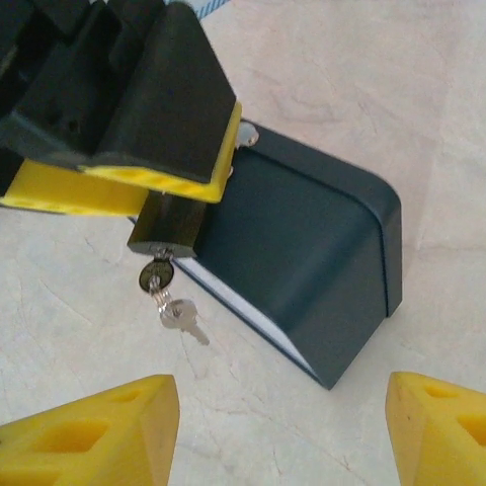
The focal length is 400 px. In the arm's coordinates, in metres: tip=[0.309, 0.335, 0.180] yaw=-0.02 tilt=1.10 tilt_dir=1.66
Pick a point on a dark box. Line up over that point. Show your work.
Dark box: at (300, 254)
Spot straight below the gripper: (343, 474)
Error right in the picture ≈ 0.000 m
Error up in the picture ≈ 0.065 m
Picture right, in the arm's axes = (cos(yaw), sin(yaw)) = (cos(-0.02), sin(-0.02)) = (1.000, -0.020)
Picture up, in the arm's axes = (-sin(yaw), cos(yaw)) = (0.020, 1.000)
Move = error right * picture right + error up * picture up = 0.000 * (1.000, -0.020) + 0.065 * (0.020, 1.000) = (0.001, 0.065) m
Goal = tip + move = (0.309, 0.335) + (0.001, 0.065) = (0.310, 0.400) m
Distance to move = sqrt(0.001^2 + 0.065^2) = 0.065 m
Lined up to begin with (within 0.02 m)? 0.065 >= 0.02, so no
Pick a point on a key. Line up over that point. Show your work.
Key: at (156, 276)
Spot straight below the gripper: (343, 474)
Error right in the picture ≈ -0.060 m
Error up in the picture ≈ 0.061 m
Picture right, in the arm's axes = (cos(yaw), sin(yaw)) = (cos(-0.02), sin(-0.02)) = (1.000, -0.020)
Picture up, in the arm's axes = (-sin(yaw), cos(yaw)) = (0.020, 1.000)
Move = error right * picture right + error up * picture up = -0.060 * (1.000, -0.020) + 0.061 * (0.020, 1.000) = (-0.059, 0.062) m
Goal = tip + move = (0.309, 0.335) + (-0.059, 0.062) = (0.250, 0.397) m
Distance to move = sqrt((-0.059)^2 + 0.062^2) = 0.086 m
Lined up to begin with (within 0.02 m)? 0.086 >= 0.02, so no
